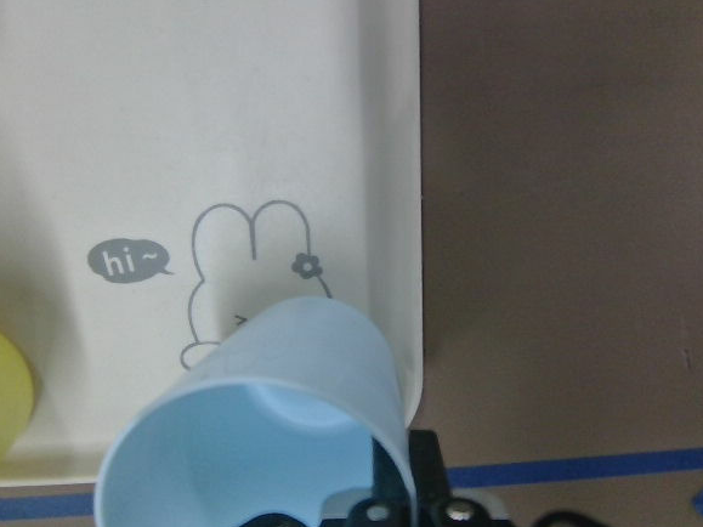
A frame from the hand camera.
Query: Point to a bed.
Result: no bed visible
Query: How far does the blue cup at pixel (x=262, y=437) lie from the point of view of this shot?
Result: about 19.3 cm
